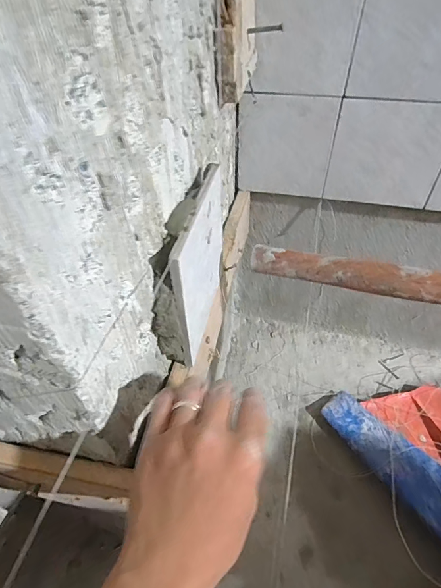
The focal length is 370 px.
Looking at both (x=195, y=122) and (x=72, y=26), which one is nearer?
(x=72, y=26)

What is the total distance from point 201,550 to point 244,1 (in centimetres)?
47.8

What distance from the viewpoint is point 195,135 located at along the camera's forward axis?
35.1 centimetres

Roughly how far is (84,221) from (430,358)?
83.8cm

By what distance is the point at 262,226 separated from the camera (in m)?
0.689

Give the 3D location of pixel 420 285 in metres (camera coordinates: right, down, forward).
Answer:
(0.185, -0.008, 0.345)

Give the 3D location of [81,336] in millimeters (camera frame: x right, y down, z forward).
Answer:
(-82, 25, 214)

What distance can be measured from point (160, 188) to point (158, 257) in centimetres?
5.4

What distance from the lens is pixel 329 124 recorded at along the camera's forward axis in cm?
51.5

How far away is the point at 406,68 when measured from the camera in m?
0.447

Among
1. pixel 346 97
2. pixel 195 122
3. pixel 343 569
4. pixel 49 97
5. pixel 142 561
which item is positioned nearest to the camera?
pixel 49 97

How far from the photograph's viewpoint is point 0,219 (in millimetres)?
142

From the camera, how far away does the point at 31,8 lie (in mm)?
139

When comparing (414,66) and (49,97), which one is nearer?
(49,97)

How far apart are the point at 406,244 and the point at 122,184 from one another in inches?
22.52

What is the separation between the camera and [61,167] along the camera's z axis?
0.171 m

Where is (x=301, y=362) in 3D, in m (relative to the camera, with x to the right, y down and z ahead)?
(0.182, 0.154, 0.829)

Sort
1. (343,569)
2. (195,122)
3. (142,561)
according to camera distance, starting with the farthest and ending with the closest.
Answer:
(343,569) > (195,122) > (142,561)

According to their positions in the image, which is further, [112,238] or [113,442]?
[113,442]

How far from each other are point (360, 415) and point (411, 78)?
0.566 m

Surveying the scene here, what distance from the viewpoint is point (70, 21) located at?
159 millimetres

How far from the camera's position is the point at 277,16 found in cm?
43.9

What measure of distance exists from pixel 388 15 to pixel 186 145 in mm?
294
